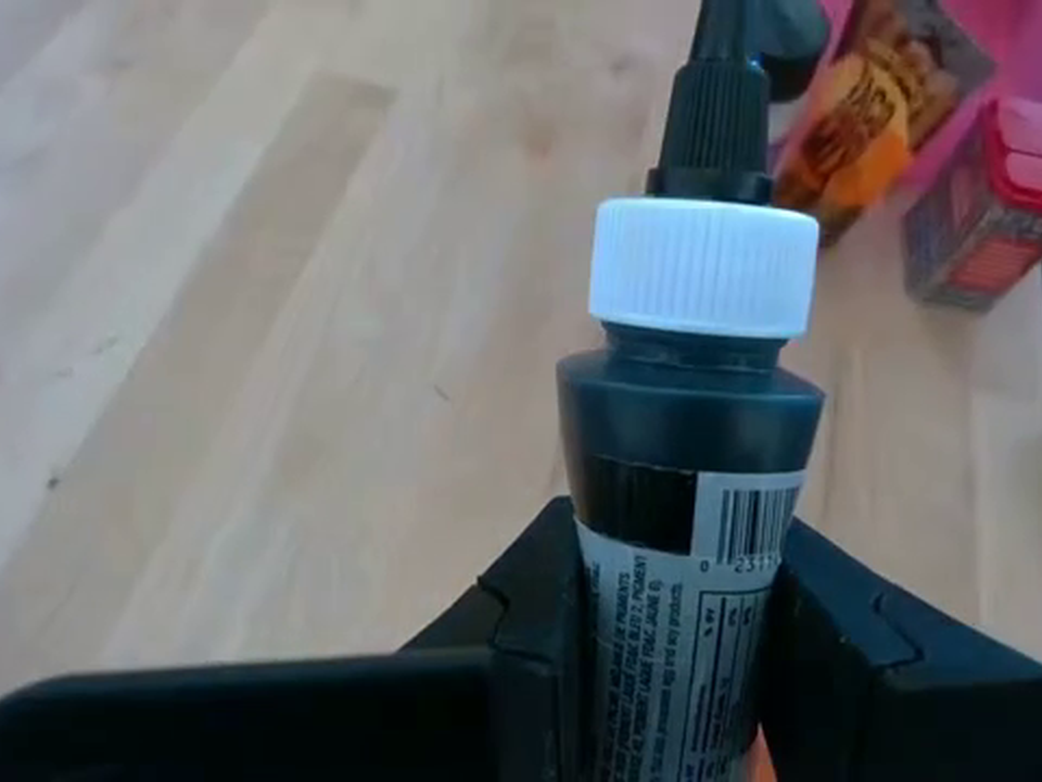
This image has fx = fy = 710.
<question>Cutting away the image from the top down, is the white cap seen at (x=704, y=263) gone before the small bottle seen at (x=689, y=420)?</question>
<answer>yes</answer>
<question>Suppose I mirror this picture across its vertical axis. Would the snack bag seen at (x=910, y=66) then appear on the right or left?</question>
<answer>left</answer>
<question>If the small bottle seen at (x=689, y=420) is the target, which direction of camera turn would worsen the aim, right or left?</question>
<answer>left</answer>
